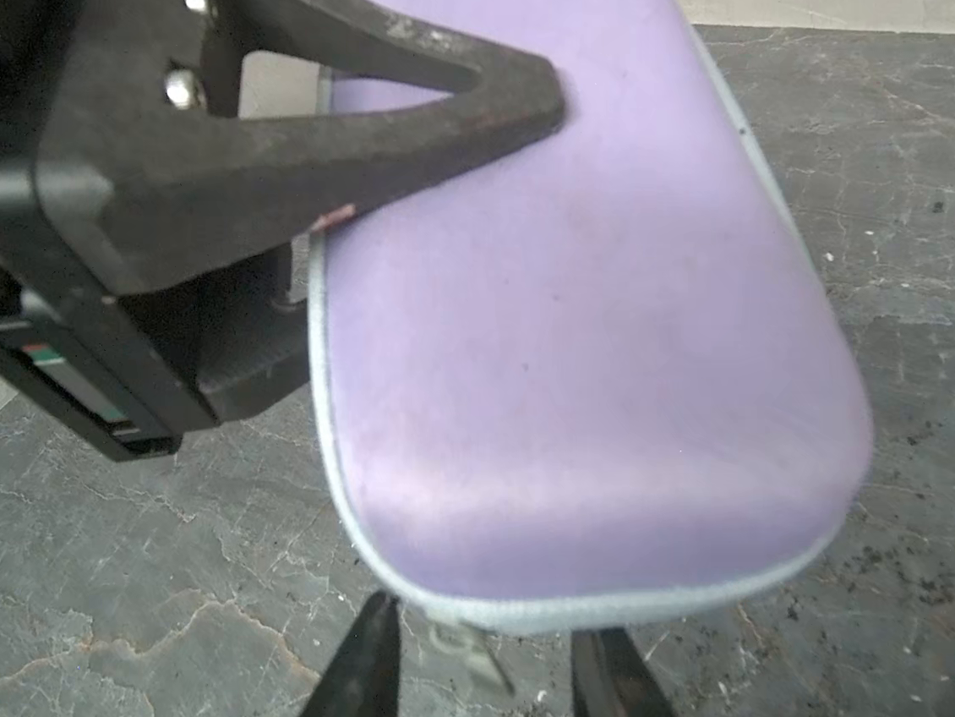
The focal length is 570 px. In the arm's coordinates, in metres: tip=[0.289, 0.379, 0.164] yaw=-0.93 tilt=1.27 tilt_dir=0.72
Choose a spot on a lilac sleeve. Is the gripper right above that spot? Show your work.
Lilac sleeve: pixel (588, 276)
Going straight down, the gripper lands at: (495, 616)
Gap right in the picture ≈ 0.025 m
Gap up in the picture ≈ 0.033 m
Picture right, in the arm's axes = (cos(yaw), sin(yaw)) = (cos(-0.93), sin(-0.93)) = (0.598, -0.802)
Picture up, in the arm's axes = (-sin(yaw), cos(yaw)) = (0.802, 0.598)
Move = gap right * picture right + gap up * picture up = 0.025 * (0.598, -0.802) + 0.033 * (0.802, 0.598) = (0.041, 0.000) m
Target = tip + move = (0.289, 0.379) + (0.041, 0.000) = (0.330, 0.379) m
Distance to move = sqrt(0.041^2 + 0.000^2) = 0.041 m
Lined up (within 0.02 m)? 0.041 >= 0.02, so no
